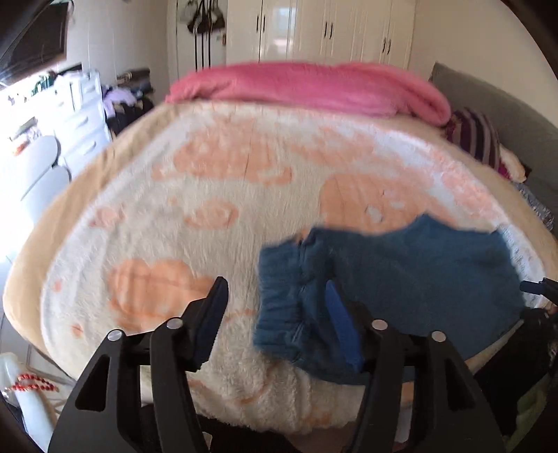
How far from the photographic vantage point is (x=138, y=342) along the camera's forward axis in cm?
6.5

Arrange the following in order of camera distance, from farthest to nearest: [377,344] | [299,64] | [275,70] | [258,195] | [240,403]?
[299,64] > [275,70] > [258,195] > [240,403] > [377,344]

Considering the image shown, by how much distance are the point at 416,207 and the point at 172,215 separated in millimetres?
403

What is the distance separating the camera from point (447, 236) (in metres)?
0.27

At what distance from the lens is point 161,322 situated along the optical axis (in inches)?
6.56

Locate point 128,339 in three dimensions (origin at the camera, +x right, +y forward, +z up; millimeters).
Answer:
(-60, 62, -44)

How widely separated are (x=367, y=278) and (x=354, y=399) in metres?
0.12

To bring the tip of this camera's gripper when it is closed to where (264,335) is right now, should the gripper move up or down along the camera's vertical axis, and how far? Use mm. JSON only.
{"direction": "down", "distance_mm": 43}

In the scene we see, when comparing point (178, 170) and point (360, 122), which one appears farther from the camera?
point (360, 122)

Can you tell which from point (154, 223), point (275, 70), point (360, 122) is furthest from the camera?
point (275, 70)

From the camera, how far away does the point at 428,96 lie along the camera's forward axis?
87.7 centimetres

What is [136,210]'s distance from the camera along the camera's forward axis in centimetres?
26.7

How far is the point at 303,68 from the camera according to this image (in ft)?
3.06

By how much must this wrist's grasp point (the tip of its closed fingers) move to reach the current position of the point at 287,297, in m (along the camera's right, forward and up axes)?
(0.008, 0.024, -0.016)

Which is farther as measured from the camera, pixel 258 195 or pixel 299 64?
pixel 299 64

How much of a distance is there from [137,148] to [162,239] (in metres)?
0.34

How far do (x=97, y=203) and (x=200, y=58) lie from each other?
3.28 metres

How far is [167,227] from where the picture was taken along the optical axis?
0.25 metres

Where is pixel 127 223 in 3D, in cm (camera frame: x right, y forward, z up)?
(-21.0, 24.8, 0.9)

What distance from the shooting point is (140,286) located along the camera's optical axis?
186 mm

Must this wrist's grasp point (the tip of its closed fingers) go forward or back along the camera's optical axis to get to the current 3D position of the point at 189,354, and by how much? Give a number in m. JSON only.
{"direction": "back", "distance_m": 0.070}

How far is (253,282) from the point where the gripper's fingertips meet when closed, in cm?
8.1

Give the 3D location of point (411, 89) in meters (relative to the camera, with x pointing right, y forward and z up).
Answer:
(0.811, 0.895, 0.850)

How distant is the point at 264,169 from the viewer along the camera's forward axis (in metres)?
0.36

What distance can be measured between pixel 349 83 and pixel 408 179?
2.104 feet

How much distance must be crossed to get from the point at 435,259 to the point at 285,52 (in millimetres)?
2754

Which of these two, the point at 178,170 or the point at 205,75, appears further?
the point at 205,75
